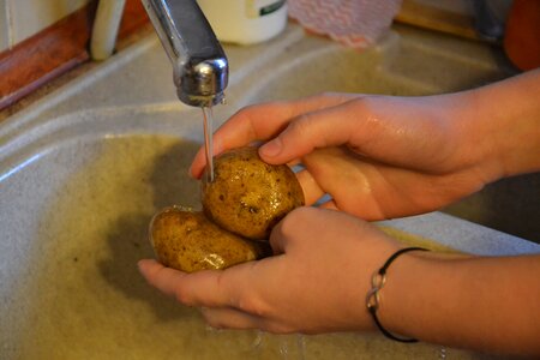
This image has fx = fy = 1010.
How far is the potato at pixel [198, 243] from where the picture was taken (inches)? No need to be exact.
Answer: 28 in
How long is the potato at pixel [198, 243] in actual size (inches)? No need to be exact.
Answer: 3 in
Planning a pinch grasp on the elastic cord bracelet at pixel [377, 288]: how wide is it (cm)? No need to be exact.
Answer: 5 cm
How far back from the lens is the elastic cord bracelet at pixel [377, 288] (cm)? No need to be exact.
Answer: 63 cm
